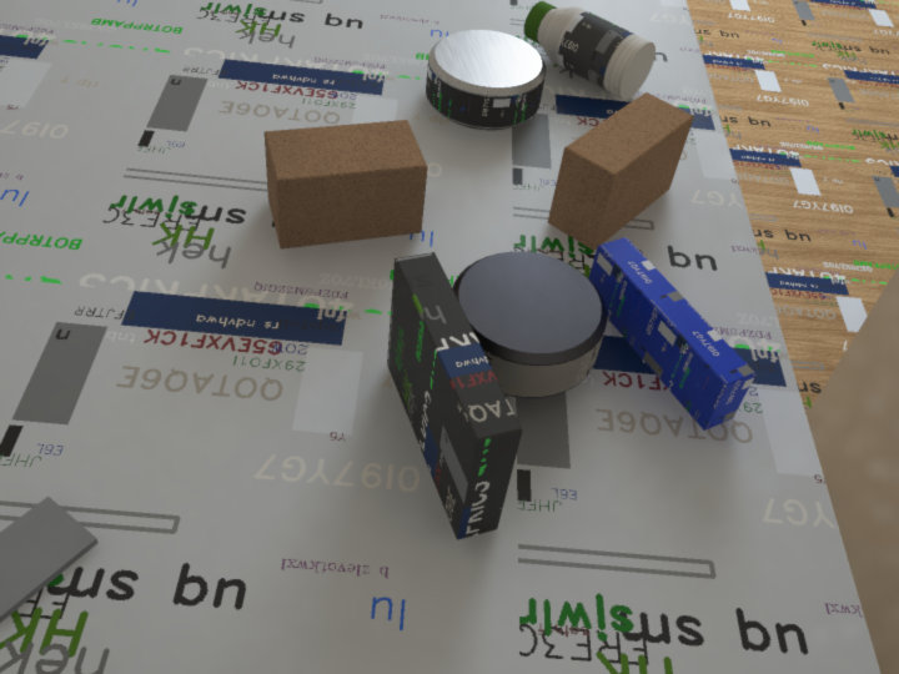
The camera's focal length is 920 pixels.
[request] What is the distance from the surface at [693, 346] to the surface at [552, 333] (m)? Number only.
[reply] 0.07
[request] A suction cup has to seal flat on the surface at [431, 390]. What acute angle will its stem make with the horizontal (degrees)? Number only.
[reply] 0
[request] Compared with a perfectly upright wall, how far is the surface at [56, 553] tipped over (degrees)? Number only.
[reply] 90
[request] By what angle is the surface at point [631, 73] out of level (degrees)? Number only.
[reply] 88
